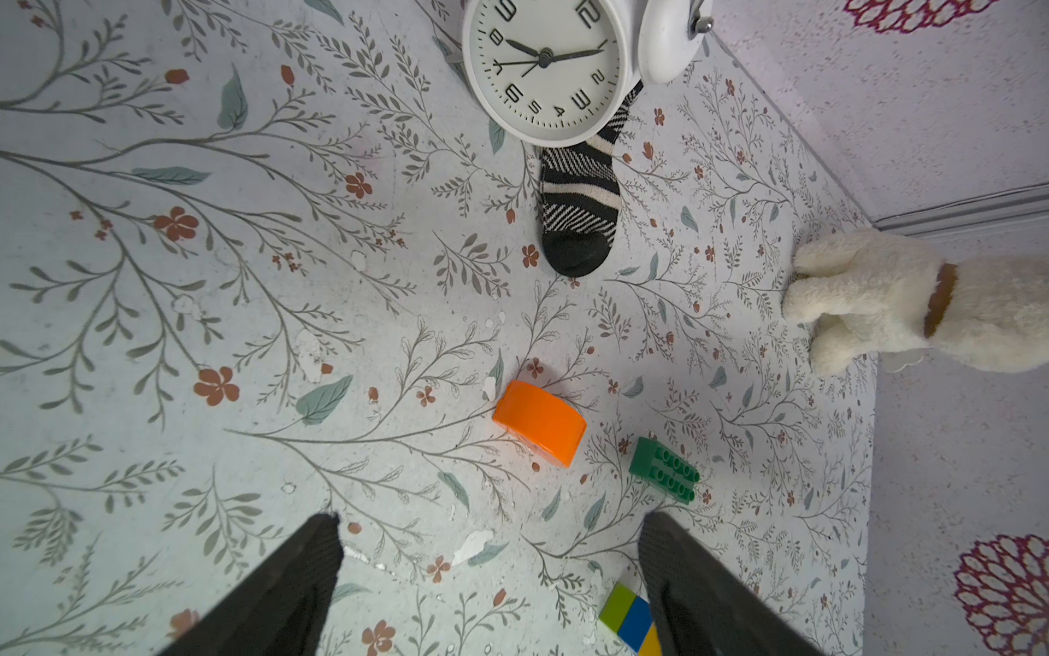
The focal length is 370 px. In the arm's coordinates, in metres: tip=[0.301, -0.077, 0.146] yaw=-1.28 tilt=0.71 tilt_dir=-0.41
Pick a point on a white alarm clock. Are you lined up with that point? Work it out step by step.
White alarm clock: pixel (555, 58)
Going straight down, the gripper lands at: (382, 427)
Gap right in the image ~ 0.081 m
Gap up in the image ~ 0.200 m
Image right, in the arm's axes = (cos(yaw), sin(yaw)) = (cos(-1.28), sin(-1.28)) = (0.287, -0.958)
Image up, in the arm's axes = (-sin(yaw), cos(yaw)) = (0.958, 0.287)
Move = gap right * image right + gap up * image up = 0.081 * (0.287, -0.958) + 0.200 * (0.958, 0.287) = (0.215, -0.020) m
Goal = tip + move = (0.301, -0.077) + (0.215, -0.020) = (0.516, -0.097) m
Length of the move = sqrt(0.215**2 + (-0.020)**2) = 0.216 m
Lined up (within 0.02 m)? 0.216 >= 0.02, so no
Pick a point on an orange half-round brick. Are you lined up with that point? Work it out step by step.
Orange half-round brick: pixel (533, 413)
Going straight down, the gripper lands at: (382, 427)
Gap right in the image ~ 0.089 m
Gap up in the image ~ 0.004 m
Image right, in the arm's axes = (cos(yaw), sin(yaw)) = (cos(-1.28), sin(-1.28)) = (0.287, -0.958)
Image up, in the arm's axes = (-sin(yaw), cos(yaw)) = (0.958, 0.287)
Move = gap right * image right + gap up * image up = 0.089 * (0.287, -0.958) + 0.004 * (0.958, 0.287) = (0.029, -0.084) m
Goal = tip + move = (0.301, -0.077) + (0.029, -0.084) = (0.330, -0.161) m
Length of the move = sqrt(0.029**2 + (-0.084)**2) = 0.089 m
Lined up (within 0.02 m)? 0.089 >= 0.02, so no
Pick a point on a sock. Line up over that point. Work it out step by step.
Sock: pixel (577, 179)
Going straight down, the gripper lands at: (382, 427)
Gap right in the image ~ 0.146 m
Gap up in the image ~ 0.169 m
Image right, in the arm's axes = (cos(yaw), sin(yaw)) = (cos(-1.28), sin(-1.28)) = (0.287, -0.958)
Image up, in the arm's axes = (-sin(yaw), cos(yaw)) = (0.958, 0.287)
Move = gap right * image right + gap up * image up = 0.146 * (0.287, -0.958) + 0.169 * (0.958, 0.287) = (0.204, -0.091) m
Goal = tip + move = (0.301, -0.077) + (0.204, -0.091) = (0.505, -0.168) m
Length of the move = sqrt(0.204**2 + (-0.091)**2) = 0.223 m
Lined up already (within 0.02 m)? 0.223 >= 0.02, so no
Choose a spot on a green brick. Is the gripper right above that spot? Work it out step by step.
Green brick: pixel (617, 607)
Going straight down, the gripper lands at: (382, 427)
Gap right in the image ~ 0.180 m
Gap up in the image ~ -0.149 m
Image right, in the arm's axes = (cos(yaw), sin(yaw)) = (cos(-1.28), sin(-1.28)) = (0.287, -0.958)
Image up, in the arm's axes = (-sin(yaw), cos(yaw)) = (0.958, 0.287)
Move = gap right * image right + gap up * image up = 0.180 * (0.287, -0.958) + (-0.149) * (0.958, 0.287) = (-0.091, -0.215) m
Goal = tip + move = (0.301, -0.077) + (-0.091, -0.215) = (0.210, -0.292) m
Length of the move = sqrt((-0.091)**2 + (-0.215)**2) = 0.233 m
Lined up (within 0.02 m)? 0.233 >= 0.02, so no
